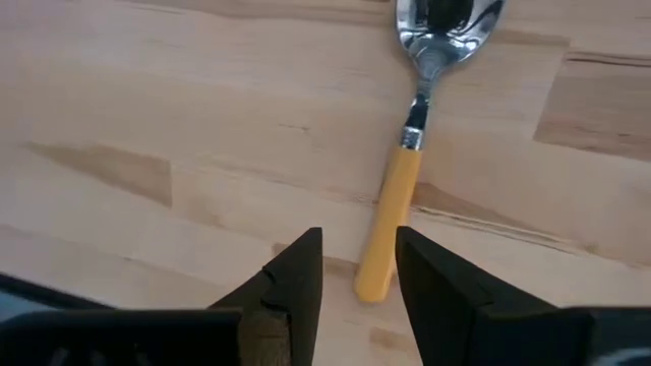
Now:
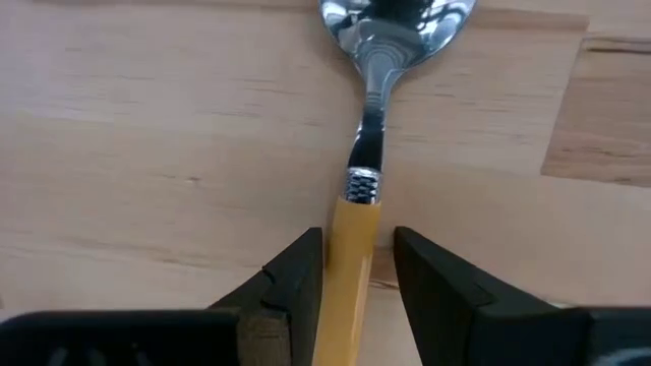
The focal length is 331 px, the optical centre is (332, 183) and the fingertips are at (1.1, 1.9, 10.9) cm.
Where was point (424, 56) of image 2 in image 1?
[459, 59]
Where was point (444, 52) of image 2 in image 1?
[472, 57]
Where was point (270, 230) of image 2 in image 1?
[350, 165]
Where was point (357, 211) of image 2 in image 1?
[406, 154]
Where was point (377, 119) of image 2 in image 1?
[423, 97]
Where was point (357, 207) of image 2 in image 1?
[406, 152]
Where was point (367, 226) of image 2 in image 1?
[412, 165]
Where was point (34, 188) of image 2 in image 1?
[202, 127]
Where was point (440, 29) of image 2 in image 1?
[470, 43]
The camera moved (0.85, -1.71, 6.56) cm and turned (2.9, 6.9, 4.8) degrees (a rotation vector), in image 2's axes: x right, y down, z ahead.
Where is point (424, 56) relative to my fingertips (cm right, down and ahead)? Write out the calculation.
Match in image 1: (459, 59)
Lens distortion: small
Corrected for the turn = (459, 59) rotated by (-2.9, -6.9, -4.8) degrees = (404, 74)
Shift in x = 404 - 424 = -20 px
Pixels from centre = 404 - 332 = 72 px
Depth = (focal length * move right - pixels from centre * move ahead) / shift = (331 * 0.85 - 72 * 6.56) / (-20) = (281.35 - 472.32) / (-20) = -190.97 / (-20) = 9.5 cm
Right of the camera = (x - centre x) * depth / focal length = (424 - 332) * 9.5 / 331 = 2.6 cm
Down from the camera = (y - centre y) * depth / focal length = (56 - 183) * 9.5 / 331 = -3.6 cm
Offset = (right, down, depth) - fingertips = (2.6, -3.6, 9.5) - (1.1, 1.9, 10.9) = (1.5, -5.5, -1.4) cm
Between the fingers? no
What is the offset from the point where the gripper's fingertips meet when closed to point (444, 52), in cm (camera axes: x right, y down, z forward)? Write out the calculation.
Match in image 1: (472, 57)
Lens distortion: small
Corrected for the turn = (472, 57) rotated by (-2.9, -6.9, -4.8) degrees = (416, 71)
Shift in x = 416 - 444 = -28 px
Pixels from centre = 416 - 332 = 84 px
Depth = (focal length * move right - pixels from centre * move ahead) / shift = (331 * 0.85 - 84 * 6.56) / (-28) = (281.35 - 551.04) / (-28) = -269.69 / (-28) = 9.6 cm
Right of the camera = (x - centre x) * depth / focal length = (444 - 332) * 9.6 / 331 = 3.2 cm
Down from the camera = (y - centre y) * depth / focal length = (52 - 183) * 9.6 / 331 = -3.8 cm
Offset = (right, down, depth) - fingertips = (3.2, -3.8, 9.6) - (1.1, 1.9, 10.9) = (2.1, -5.7, -1.3) cm
Between the fingers? no
